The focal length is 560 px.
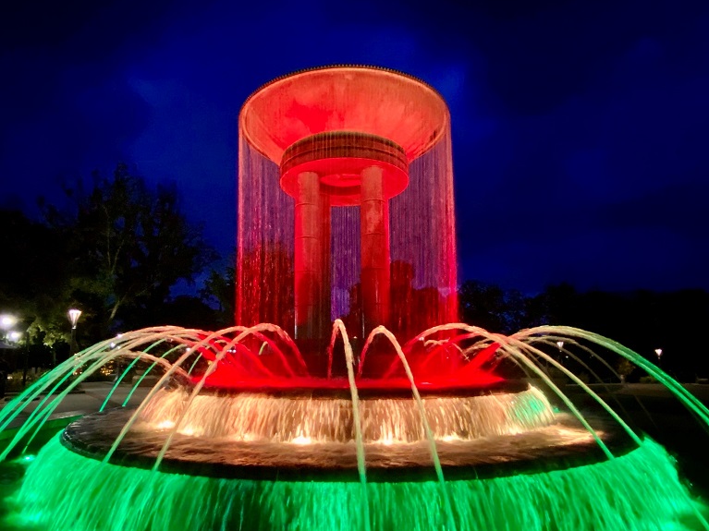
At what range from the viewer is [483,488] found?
508cm

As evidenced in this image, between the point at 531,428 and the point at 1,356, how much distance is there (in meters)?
32.6

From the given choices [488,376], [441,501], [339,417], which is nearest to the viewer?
[441,501]

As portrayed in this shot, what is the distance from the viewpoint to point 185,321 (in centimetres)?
5310

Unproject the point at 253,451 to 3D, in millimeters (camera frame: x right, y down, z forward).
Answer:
(-1098, 2012, 5894)

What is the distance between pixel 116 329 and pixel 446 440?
48.7 meters

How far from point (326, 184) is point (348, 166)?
1.46 metres

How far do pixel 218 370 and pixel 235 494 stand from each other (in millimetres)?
5702

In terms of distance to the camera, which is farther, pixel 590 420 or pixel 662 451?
pixel 590 420

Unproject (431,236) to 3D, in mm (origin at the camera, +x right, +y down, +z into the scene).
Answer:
(2212, -824, 16435)

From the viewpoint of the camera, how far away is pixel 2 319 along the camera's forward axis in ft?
78.8

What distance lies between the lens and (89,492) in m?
5.52

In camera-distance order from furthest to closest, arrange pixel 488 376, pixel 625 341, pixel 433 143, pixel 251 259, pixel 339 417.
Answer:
1. pixel 625 341
2. pixel 251 259
3. pixel 433 143
4. pixel 488 376
5. pixel 339 417

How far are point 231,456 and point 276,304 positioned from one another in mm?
18065

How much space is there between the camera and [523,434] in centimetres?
752

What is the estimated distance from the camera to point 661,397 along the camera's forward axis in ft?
60.3

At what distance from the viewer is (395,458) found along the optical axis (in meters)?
5.42

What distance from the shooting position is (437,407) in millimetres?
7305

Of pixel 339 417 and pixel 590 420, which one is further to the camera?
pixel 590 420

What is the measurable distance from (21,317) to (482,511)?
1414 inches

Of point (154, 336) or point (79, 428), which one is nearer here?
point (79, 428)

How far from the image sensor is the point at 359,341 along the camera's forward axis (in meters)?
11.5

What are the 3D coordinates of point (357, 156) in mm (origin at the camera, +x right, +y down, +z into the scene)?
(40, -2482, 12888)
